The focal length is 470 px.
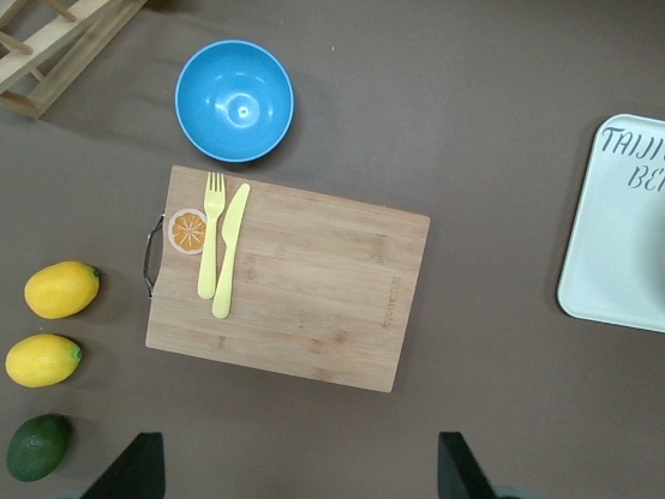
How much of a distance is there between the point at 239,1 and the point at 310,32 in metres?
0.094

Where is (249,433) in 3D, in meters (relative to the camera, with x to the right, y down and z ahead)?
(-0.114, 0.252, 0.625)

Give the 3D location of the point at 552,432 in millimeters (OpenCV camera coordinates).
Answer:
(305, 253, 631)

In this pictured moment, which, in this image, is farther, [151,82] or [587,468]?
[587,468]

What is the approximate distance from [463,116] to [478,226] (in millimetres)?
140

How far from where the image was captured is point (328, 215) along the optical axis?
1.928 ft

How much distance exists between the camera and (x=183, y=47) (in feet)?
1.902

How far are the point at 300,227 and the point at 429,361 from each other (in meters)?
0.249

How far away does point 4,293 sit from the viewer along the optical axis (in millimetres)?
603

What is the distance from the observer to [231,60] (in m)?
0.552

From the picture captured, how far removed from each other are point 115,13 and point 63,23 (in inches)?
2.73

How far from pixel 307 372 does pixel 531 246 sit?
33.7 cm

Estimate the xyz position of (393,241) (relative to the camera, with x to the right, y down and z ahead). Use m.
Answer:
(0.077, -0.009, 0.592)

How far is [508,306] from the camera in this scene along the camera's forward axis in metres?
0.616

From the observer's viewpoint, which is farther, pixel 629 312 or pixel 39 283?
pixel 629 312

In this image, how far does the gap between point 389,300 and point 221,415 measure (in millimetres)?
277

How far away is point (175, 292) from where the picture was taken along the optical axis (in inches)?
23.38

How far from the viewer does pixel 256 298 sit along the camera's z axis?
59.6cm

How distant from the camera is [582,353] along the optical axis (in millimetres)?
622

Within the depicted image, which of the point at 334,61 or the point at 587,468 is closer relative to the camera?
the point at 334,61

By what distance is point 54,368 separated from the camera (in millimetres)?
568
